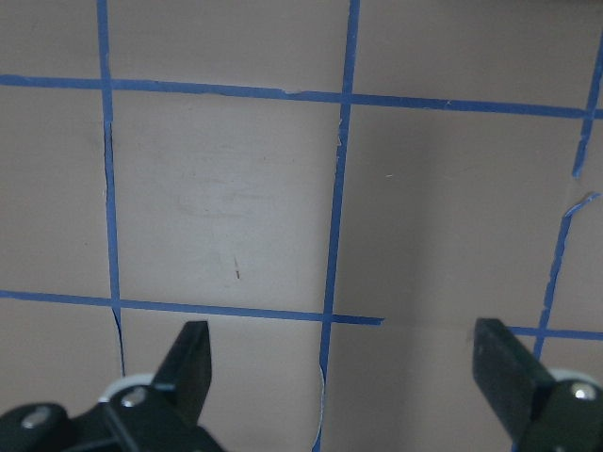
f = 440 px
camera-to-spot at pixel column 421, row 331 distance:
492 mm
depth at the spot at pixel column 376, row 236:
466 mm
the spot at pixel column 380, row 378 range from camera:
508 mm
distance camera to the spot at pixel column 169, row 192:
458 mm
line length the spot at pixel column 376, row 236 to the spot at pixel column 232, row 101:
201 mm
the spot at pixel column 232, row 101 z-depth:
433 mm
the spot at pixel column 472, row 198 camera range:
453 mm
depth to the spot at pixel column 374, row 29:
415 mm
